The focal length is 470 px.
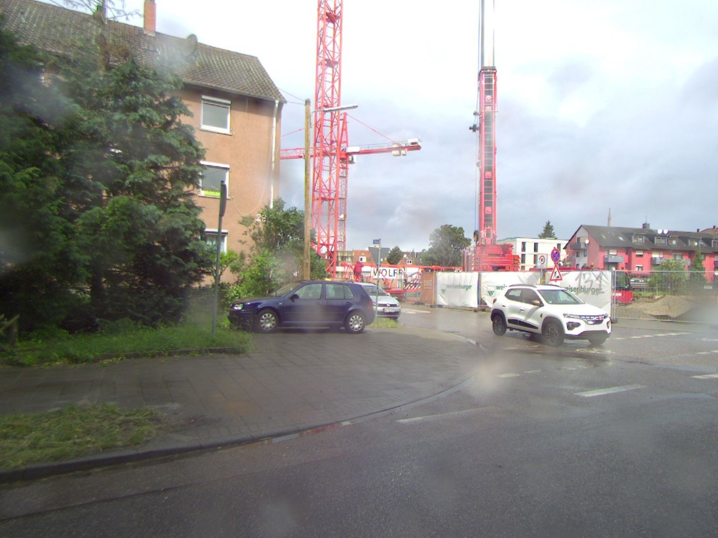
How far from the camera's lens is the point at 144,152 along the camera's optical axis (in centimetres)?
1176

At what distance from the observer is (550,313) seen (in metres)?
11.9

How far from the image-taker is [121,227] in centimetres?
904

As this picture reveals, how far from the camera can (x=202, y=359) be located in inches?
327

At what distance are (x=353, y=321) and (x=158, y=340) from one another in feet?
19.4

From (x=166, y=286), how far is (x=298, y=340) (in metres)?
3.92

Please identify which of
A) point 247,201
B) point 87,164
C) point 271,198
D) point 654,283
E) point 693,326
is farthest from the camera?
point 654,283

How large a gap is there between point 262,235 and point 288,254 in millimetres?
3794

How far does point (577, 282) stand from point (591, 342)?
8.89 metres

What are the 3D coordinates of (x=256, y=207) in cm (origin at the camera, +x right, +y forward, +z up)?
(-420, 1981, 242)

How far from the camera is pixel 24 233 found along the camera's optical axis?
794 cm

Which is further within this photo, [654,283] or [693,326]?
[654,283]

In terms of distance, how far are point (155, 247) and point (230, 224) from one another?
10.8 metres

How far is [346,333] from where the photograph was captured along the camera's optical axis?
12411 millimetres

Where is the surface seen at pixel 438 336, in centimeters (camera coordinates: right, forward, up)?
(217, 1277, -175)

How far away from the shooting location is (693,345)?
36.5 ft

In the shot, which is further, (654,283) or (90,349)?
(654,283)

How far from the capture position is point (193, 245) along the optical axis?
10.8m

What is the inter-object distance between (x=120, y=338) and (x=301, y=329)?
510 centimetres

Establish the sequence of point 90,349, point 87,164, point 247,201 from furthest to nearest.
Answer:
point 247,201 > point 87,164 > point 90,349

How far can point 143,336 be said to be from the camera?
343 inches

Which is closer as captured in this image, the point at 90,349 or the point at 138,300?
the point at 90,349

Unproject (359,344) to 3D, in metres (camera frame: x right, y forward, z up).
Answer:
(0.02, 10.16, -1.56)
